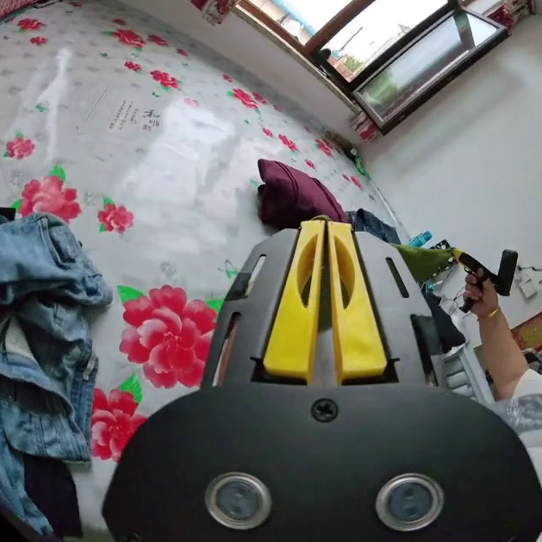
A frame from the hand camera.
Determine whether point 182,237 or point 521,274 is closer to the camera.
Point 182,237.
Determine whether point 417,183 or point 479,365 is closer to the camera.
Point 479,365.
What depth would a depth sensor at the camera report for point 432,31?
1.004 m.
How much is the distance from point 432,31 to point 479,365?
2.689 m.
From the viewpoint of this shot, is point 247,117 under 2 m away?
Yes.
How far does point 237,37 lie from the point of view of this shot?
1.077 m.
